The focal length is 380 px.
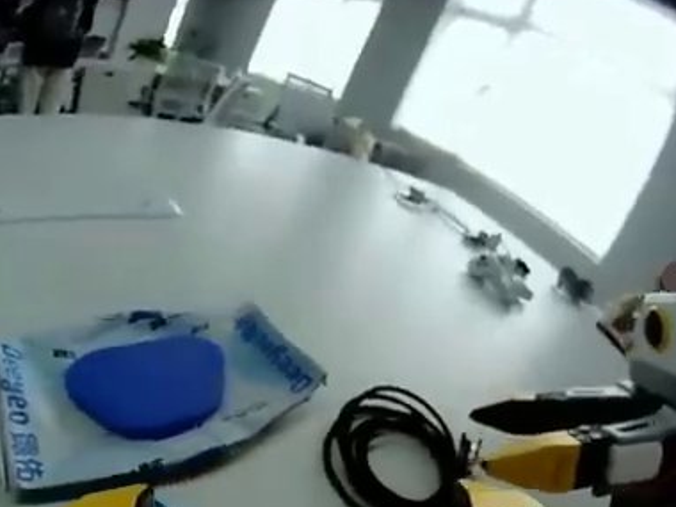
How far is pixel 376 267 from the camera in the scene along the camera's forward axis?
53.7cm

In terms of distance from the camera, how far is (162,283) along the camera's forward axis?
1.016ft

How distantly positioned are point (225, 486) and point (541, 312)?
801mm

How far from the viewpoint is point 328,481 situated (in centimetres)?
20.4

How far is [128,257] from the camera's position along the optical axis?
323 mm

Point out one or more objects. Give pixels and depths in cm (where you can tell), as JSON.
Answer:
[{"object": "white table", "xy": [219, 230], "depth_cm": 44.3}, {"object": "coiled black cable", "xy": [397, 452]}, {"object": "long thin strip", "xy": [70, 214], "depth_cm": 34.5}]

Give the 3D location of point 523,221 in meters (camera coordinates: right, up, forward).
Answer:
(1.124, 0.237, 2.098)

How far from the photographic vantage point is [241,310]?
0.972 ft

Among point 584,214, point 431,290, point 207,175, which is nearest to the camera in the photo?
point 431,290

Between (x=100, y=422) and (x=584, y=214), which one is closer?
(x=100, y=422)

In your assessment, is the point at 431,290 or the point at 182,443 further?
the point at 431,290

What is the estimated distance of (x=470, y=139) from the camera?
92.61 inches

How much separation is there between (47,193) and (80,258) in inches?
6.62

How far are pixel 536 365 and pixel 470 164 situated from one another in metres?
2.094

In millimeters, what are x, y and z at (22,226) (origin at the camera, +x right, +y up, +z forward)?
(-320, 47, 291)

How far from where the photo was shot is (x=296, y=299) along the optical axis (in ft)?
1.231

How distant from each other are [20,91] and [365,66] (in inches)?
101.10

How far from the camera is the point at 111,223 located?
1.189ft
